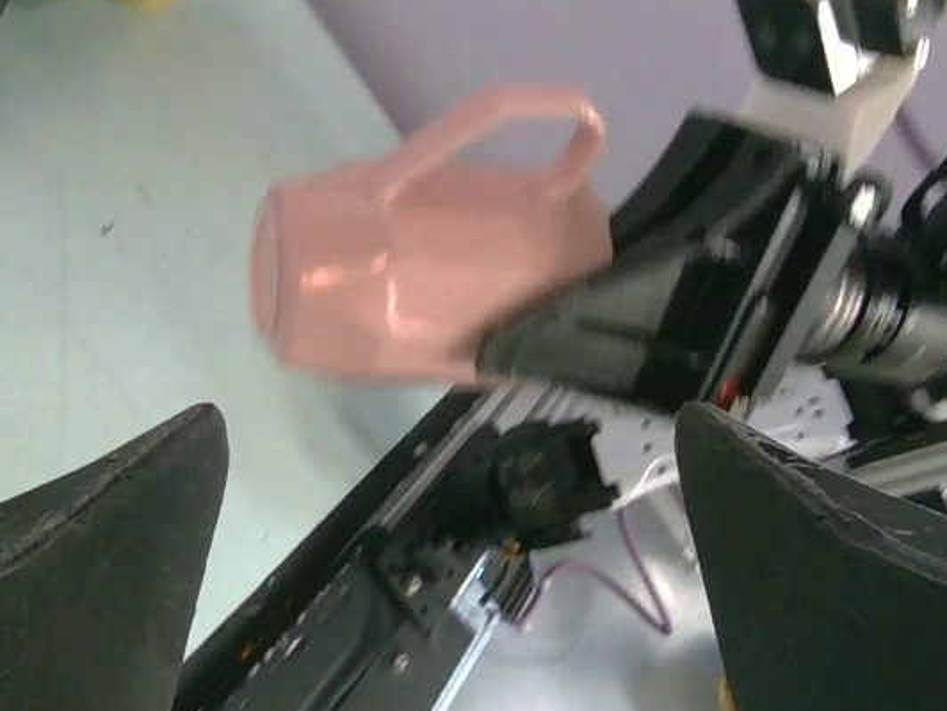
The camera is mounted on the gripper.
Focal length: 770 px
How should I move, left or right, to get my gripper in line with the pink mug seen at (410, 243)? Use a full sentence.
The side of the gripper that the pink mug seen at (410, 243) is on is the left.
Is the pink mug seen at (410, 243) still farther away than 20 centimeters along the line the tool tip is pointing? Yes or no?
No.
